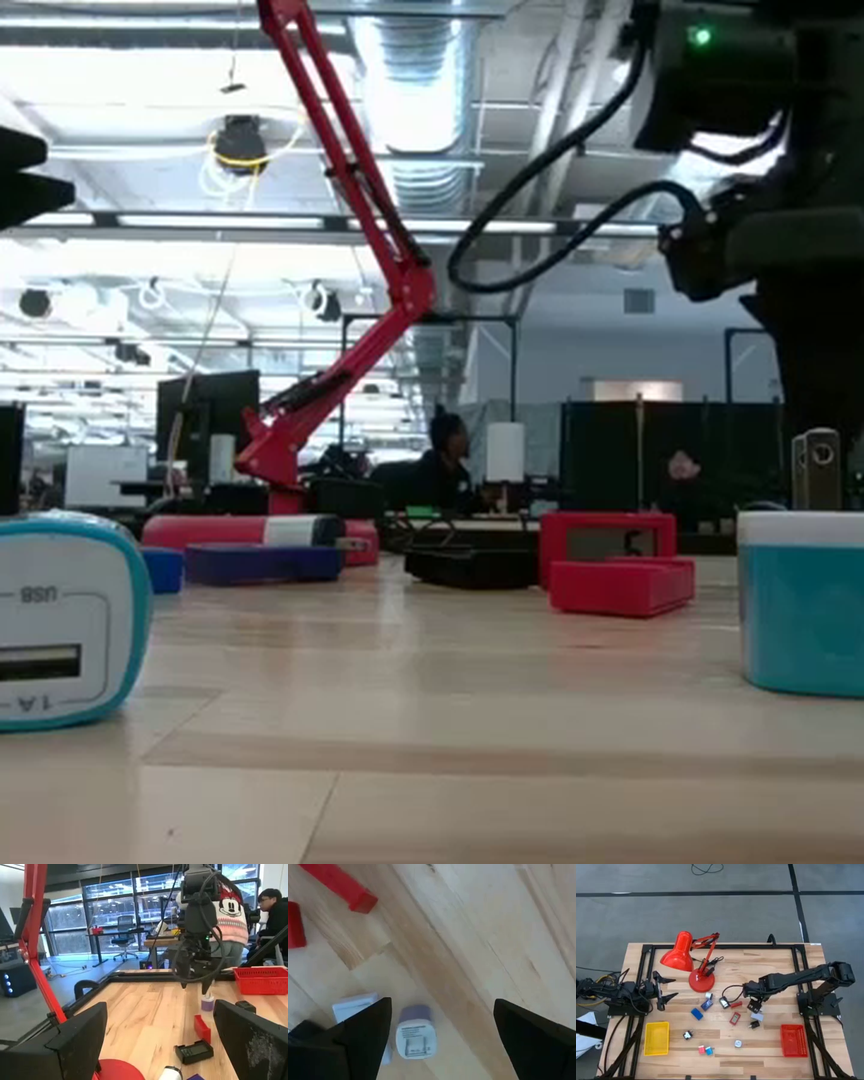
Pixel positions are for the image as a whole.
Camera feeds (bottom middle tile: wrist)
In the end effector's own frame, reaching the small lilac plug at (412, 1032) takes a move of 20 mm to the left, 35 mm down and 23 mm forward.
